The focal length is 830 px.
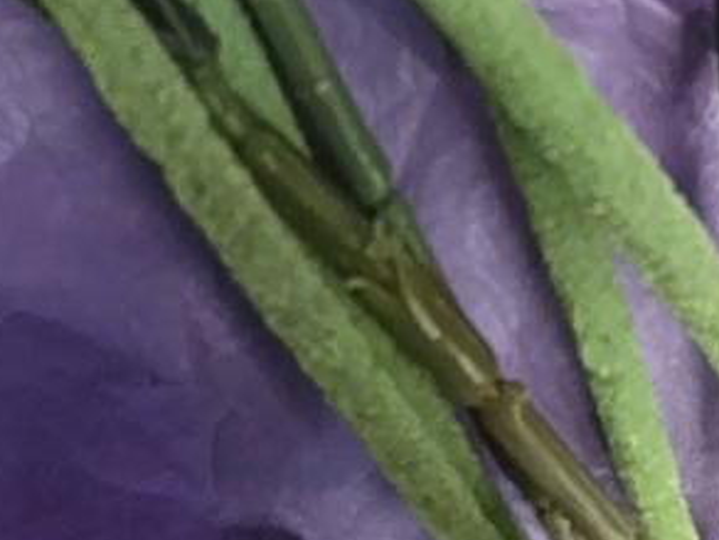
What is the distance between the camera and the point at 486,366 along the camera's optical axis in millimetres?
81

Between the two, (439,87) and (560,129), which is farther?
(439,87)

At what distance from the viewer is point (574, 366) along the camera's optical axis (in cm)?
9.2

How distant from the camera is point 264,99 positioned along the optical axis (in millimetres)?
75

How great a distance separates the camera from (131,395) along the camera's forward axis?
0.087 m

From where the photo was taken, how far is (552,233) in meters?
0.081

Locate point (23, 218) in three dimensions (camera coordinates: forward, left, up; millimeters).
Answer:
(79, 34, 5)

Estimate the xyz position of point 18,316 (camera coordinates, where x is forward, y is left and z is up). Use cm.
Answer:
(8.3, 3.6, -0.6)

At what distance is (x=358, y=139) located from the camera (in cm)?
7.9

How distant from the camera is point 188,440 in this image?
3.52 inches

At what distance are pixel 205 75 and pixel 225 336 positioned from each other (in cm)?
2.9

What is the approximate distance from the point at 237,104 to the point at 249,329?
0.025 meters

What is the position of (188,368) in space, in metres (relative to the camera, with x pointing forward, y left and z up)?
(0.086, 0.018, -0.011)

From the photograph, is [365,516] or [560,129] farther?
[365,516]

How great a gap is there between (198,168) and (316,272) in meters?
0.014

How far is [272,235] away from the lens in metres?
0.070

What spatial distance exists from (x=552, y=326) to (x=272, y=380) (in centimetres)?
3.2

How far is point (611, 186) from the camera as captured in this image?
2.60 inches

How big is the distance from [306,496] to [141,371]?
2.3 centimetres

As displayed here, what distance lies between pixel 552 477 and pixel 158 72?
58 mm
